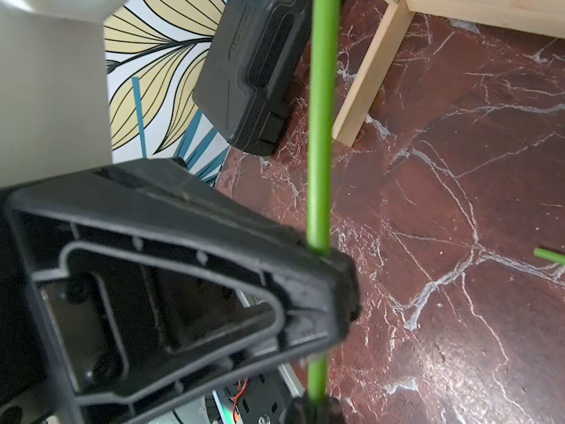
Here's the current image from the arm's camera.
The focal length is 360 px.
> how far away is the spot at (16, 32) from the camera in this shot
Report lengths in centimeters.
I'd say 9.9 cm.
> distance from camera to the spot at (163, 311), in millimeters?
Depth: 105 mm.
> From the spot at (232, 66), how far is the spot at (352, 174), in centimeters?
About 22.3 cm, straight-line.
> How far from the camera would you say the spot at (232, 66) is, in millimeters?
Around 467 mm.
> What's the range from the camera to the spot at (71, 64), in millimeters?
Depth: 113 mm.
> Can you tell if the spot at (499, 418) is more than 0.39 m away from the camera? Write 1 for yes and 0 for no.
0
